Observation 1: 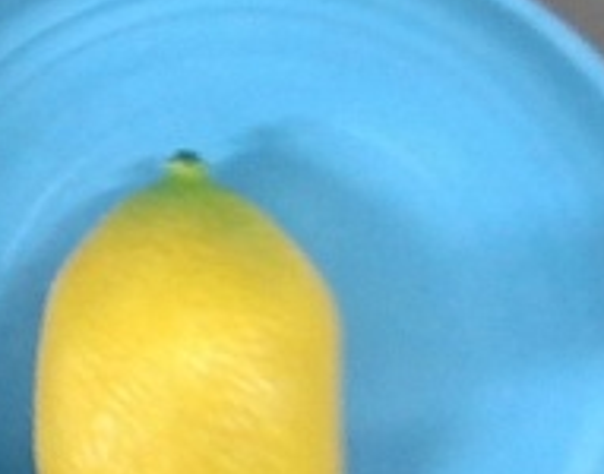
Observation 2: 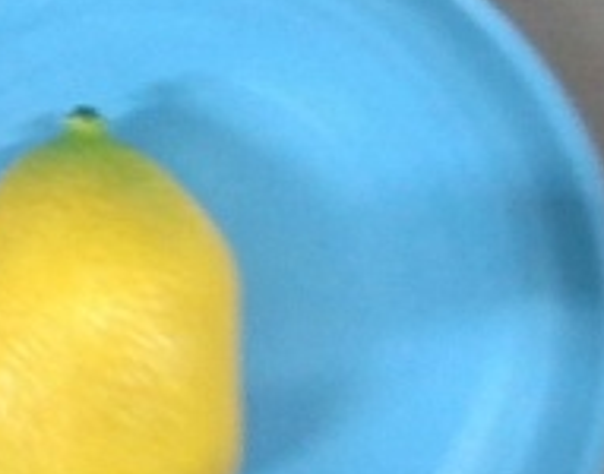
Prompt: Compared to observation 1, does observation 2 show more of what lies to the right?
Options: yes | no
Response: yes

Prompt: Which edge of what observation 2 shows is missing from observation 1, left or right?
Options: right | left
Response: right

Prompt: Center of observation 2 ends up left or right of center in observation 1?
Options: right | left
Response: right

